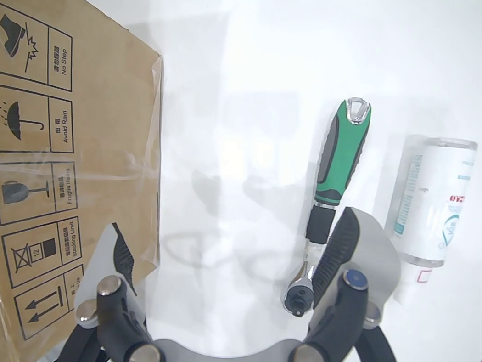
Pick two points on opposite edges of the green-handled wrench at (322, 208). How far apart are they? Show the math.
True size ≈ 20.4 cm
Edge pixels: (290, 312), (358, 98)
Apparent size = √((358 − 290)² + (312 − 98)²) = 225 px
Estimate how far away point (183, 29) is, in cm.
21.1
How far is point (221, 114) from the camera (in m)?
0.220
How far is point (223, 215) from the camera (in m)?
0.243
